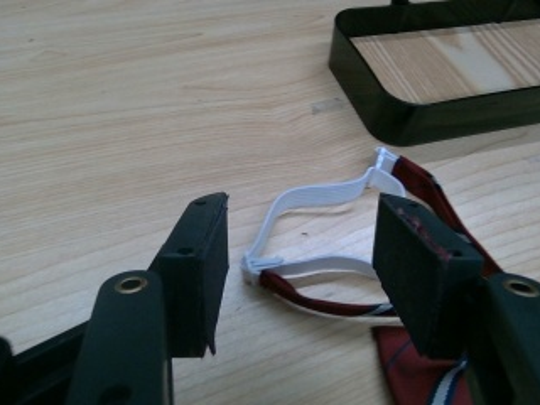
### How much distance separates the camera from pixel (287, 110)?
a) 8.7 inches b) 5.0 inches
a

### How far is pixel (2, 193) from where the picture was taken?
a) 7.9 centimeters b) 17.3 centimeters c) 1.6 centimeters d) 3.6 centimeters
b

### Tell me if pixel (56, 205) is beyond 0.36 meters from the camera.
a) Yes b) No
b

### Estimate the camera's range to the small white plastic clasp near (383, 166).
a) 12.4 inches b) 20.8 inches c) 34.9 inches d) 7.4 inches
d

